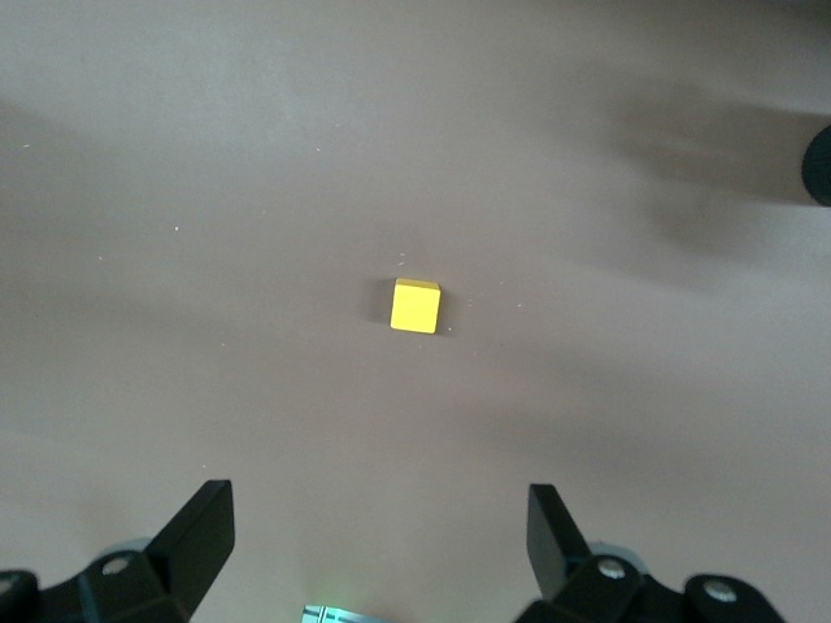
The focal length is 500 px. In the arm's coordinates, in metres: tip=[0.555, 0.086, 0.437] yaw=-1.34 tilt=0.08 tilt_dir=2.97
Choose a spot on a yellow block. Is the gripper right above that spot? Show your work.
Yellow block: at (417, 297)
Spot straight below the gripper: (416, 300)
Gap right in the picture: about 0.002 m
Gap up in the picture: about 0.003 m
Picture right, in the arm's axes = (cos(yaw), sin(yaw)) = (cos(-1.34), sin(-1.34)) = (0.229, -0.973)
Picture up, in the arm's axes = (-sin(yaw), cos(yaw)) = (0.973, 0.229)
Move = gap right * picture right + gap up * picture up = 0.002 * (0.229, -0.973) + 0.003 * (0.973, 0.229) = (0.003, -0.001) m
Goal = tip + move = (0.555, 0.086) + (0.003, -0.001) = (0.558, 0.085) m
Distance to move = sqrt(0.003^2 + (-0.001)^2) = 0.003 m
Lined up (within 0.02 m)? 0.003 < 0.02, so yes
